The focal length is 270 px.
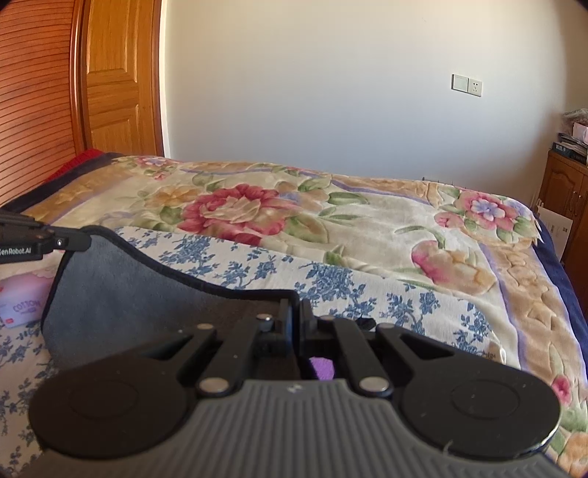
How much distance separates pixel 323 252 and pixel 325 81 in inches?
48.21

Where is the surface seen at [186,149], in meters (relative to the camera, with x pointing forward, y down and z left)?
(1.780, -0.663, 0.788)

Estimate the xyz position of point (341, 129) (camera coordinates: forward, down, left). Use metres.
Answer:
(1.386, -0.609, -0.250)

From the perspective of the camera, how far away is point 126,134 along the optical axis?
141.6 centimetres

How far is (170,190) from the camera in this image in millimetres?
697

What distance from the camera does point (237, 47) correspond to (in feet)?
4.274

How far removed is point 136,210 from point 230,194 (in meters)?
0.249

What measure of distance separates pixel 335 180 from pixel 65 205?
29.98 inches

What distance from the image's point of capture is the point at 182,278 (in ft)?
0.603

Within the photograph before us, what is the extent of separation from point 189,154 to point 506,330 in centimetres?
199.6

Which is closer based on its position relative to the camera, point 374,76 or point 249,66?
point 374,76

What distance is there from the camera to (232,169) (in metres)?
0.807

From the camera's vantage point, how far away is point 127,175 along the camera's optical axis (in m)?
0.745

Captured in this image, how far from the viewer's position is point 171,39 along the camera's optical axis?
135.8 centimetres

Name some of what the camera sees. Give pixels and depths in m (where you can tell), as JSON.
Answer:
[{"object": "towel", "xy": [121, 291], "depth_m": 0.191}, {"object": "wooden door", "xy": [118, 81], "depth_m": 1.196}, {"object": "tissue pack", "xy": [22, 302]}]

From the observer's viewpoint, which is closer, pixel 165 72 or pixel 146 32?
pixel 146 32

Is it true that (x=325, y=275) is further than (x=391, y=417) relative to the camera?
Yes

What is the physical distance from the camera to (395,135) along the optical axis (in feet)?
4.270
